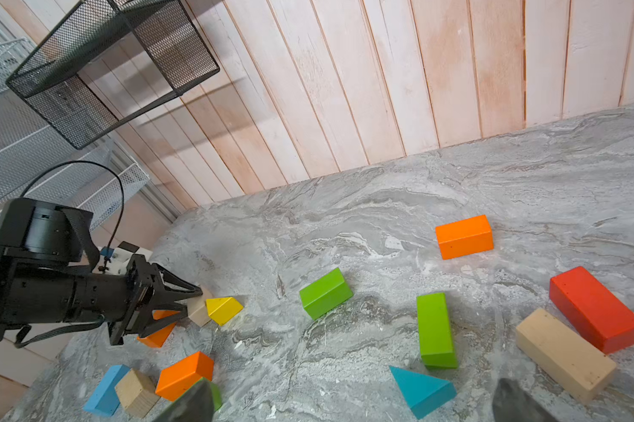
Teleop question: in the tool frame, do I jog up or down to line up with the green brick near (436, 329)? down
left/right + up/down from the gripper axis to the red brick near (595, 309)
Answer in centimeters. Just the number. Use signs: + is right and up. +19.0, -6.4
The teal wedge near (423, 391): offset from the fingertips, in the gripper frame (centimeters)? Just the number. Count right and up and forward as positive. +5.6, -12.8, +9.7
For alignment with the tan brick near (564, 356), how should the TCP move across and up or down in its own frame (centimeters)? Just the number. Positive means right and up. +15.7, -8.5
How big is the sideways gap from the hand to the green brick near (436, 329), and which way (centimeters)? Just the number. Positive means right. +7.5
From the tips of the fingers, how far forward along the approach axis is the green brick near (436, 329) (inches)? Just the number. 5.6
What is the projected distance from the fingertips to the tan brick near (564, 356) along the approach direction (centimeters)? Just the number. 9.3
